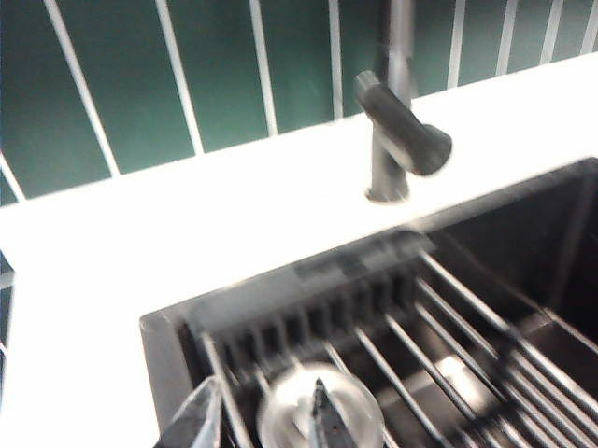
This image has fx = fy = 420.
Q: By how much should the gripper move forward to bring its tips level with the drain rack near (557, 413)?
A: Roughly 115 millimetres.
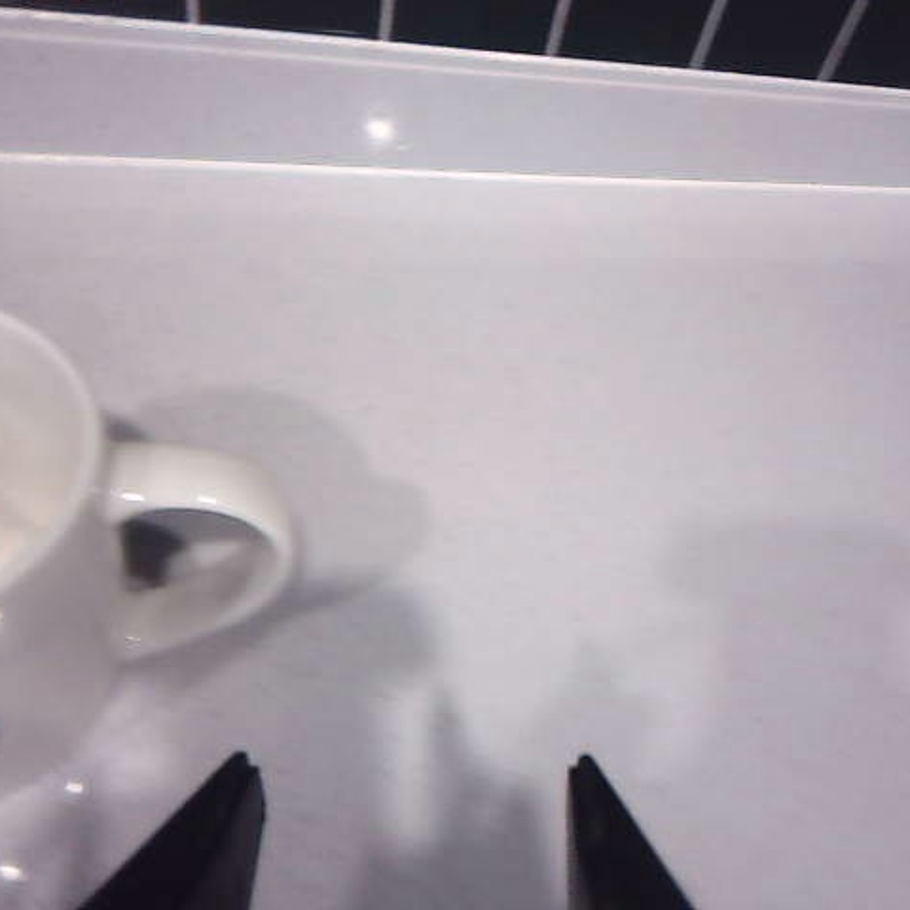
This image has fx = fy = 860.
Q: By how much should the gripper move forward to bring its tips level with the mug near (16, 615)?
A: Roughly 51 millimetres.
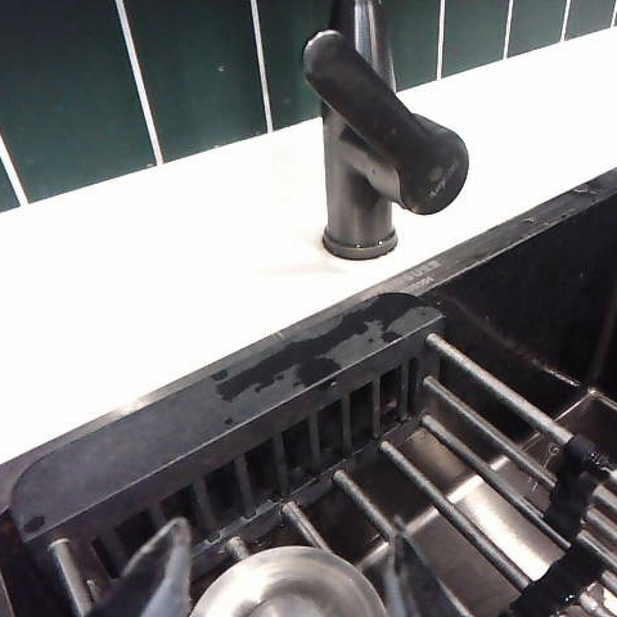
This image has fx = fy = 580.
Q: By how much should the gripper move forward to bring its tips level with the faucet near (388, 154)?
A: Roughly 207 millimetres.
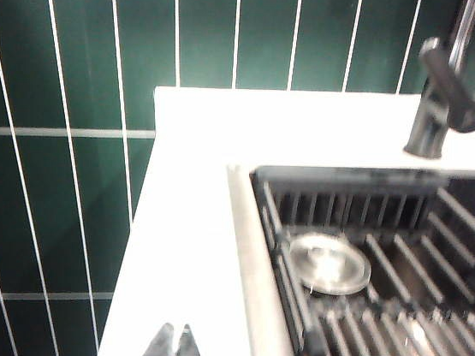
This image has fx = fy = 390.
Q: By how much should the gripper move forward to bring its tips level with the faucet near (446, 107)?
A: Roughly 355 millimetres.
